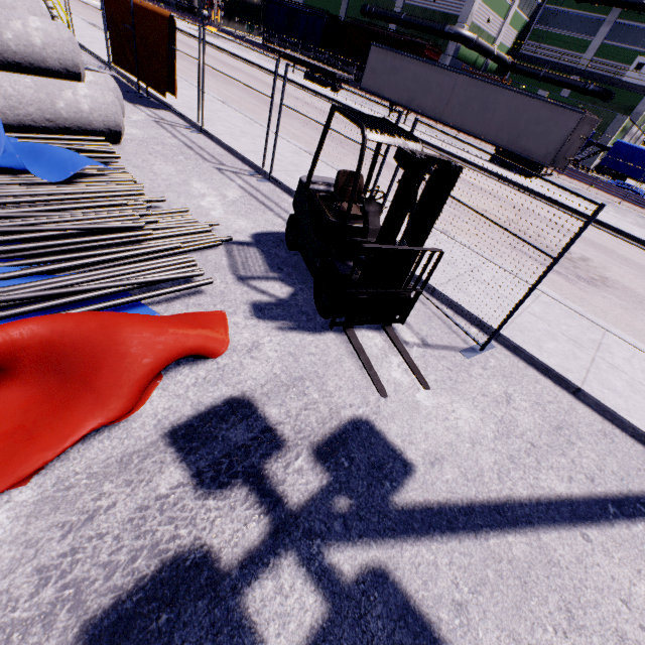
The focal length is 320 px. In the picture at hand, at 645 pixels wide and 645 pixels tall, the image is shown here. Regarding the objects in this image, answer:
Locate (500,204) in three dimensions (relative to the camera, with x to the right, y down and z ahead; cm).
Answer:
(708, -471, 1284)

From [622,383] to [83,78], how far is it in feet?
36.2

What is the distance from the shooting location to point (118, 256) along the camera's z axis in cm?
396

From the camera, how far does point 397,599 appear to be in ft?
7.54

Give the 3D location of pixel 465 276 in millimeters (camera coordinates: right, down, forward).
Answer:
(2772, -891, 6270)

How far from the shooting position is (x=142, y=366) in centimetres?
270

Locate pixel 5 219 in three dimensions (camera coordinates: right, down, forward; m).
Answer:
(-3.65, -1.19, 3.72)

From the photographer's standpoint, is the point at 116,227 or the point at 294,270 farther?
the point at 294,270

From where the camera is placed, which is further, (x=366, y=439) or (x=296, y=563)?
(x=366, y=439)

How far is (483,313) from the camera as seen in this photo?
5367 mm

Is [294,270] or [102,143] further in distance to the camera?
[102,143]

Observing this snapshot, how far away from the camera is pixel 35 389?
260 cm

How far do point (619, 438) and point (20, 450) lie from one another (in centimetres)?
627

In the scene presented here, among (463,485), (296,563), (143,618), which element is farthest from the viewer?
(463,485)

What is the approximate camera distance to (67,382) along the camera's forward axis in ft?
8.52

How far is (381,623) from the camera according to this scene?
218 centimetres

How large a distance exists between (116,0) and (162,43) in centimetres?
279

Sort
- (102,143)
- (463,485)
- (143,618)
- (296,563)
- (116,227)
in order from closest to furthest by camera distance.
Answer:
(143,618) < (296,563) < (463,485) < (116,227) < (102,143)

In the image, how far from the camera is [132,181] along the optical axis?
5395mm

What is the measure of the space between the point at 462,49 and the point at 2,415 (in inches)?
1803

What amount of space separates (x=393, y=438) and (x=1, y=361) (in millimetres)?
3381

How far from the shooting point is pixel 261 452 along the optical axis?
2826 millimetres

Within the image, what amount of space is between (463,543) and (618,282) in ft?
34.1
